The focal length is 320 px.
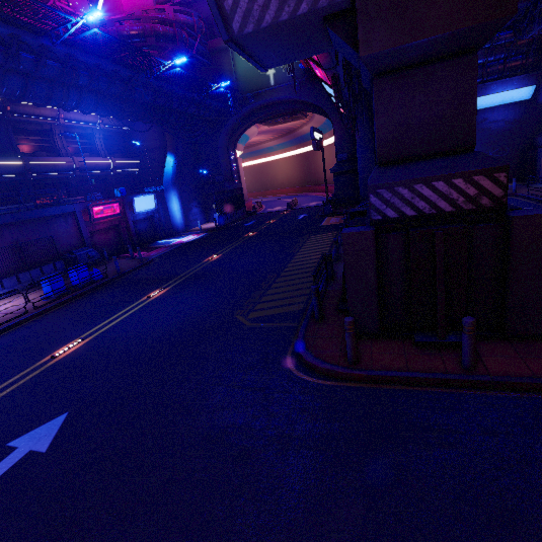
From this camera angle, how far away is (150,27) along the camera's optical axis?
27058mm

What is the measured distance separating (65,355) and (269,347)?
6827 millimetres

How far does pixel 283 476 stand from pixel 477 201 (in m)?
6.67

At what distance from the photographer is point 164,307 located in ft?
43.2

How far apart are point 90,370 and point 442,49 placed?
1149 cm

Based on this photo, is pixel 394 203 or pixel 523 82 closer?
pixel 394 203

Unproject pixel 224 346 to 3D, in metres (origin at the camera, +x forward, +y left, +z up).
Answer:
(9.20, 1.35, -2.19)

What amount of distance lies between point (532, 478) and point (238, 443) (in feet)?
14.0

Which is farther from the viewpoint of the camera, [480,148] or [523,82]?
[480,148]

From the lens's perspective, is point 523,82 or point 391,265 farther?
point 523,82

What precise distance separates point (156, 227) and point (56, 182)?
9.79 m

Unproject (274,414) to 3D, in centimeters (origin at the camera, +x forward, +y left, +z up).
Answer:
(631, -5, -282)

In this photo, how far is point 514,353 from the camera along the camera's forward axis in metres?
6.87

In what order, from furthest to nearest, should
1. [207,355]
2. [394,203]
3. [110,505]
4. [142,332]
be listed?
[142,332]
[207,355]
[394,203]
[110,505]

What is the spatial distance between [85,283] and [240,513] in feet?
56.6

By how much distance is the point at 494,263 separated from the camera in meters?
7.15

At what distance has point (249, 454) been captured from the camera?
546 cm

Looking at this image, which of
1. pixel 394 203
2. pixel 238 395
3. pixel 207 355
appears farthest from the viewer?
pixel 207 355

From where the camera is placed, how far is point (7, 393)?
838 centimetres

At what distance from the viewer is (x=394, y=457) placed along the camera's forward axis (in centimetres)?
508

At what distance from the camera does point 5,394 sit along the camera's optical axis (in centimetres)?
834

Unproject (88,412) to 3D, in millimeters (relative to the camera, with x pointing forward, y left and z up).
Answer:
(7122, 4158, -3236)

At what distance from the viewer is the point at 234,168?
4184 centimetres
